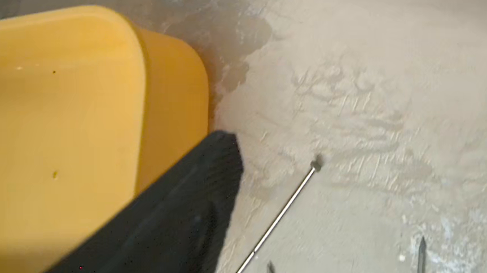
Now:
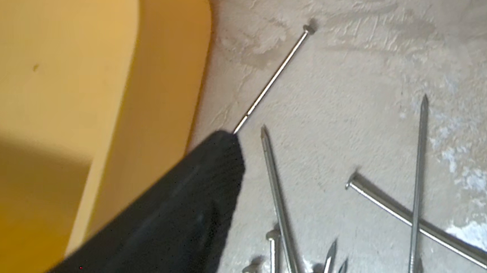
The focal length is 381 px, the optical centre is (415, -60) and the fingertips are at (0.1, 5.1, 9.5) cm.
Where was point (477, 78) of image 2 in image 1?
[471, 223]
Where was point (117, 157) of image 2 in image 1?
out of view
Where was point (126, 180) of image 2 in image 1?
out of view
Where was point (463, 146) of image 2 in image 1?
out of view
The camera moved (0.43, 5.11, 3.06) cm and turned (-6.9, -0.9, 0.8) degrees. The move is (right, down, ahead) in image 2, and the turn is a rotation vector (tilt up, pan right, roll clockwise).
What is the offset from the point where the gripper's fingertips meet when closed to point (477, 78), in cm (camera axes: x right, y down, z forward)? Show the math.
In image 1: (471, 223)
Lens distortion: small, but non-square pixels can throw off triangulation
Depth ≈ 18.3 cm
Right of the camera ≈ 3.0 cm
Down from the camera ≈ 6.2 cm
From the fingertips = (right, down, depth) − fingertips = (3.0, 6.2, 18.3) − (0.1, 5.1, 9.5) = (2.9, 1.1, 8.8) cm
Would the fingertips close on that exact spot? no
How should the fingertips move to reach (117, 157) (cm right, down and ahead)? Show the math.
In image 1: out of view, so can't triangulate
Depth ≈ 15.4 cm
Right of the camera ≈ -12.1 cm
Down from the camera ≈ 8.2 cm
From the fingertips = (right, down, depth) − fingertips = (-12.1, 8.2, 15.4) − (0.1, 5.1, 9.5) = (-12.2, 3.1, 5.9) cm
Would the fingertips close on that exact spot? no
